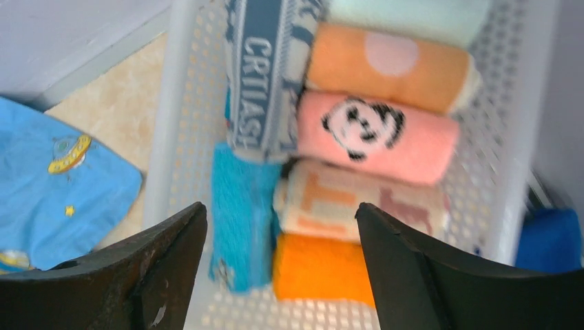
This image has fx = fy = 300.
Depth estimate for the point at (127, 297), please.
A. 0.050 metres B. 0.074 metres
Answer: B. 0.074 metres
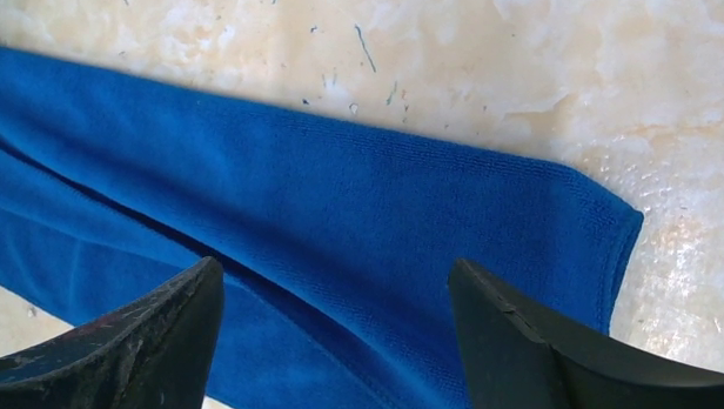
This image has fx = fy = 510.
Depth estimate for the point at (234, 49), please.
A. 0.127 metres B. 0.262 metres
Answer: B. 0.262 metres
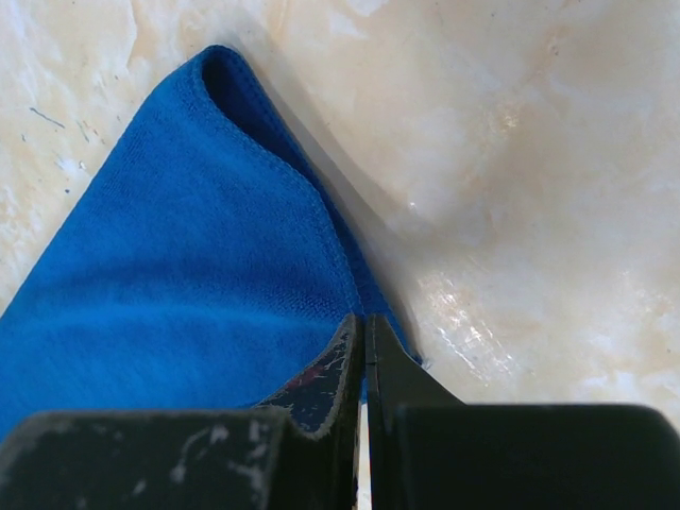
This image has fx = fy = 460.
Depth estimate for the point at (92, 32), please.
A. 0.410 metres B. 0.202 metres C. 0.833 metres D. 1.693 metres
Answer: B. 0.202 metres
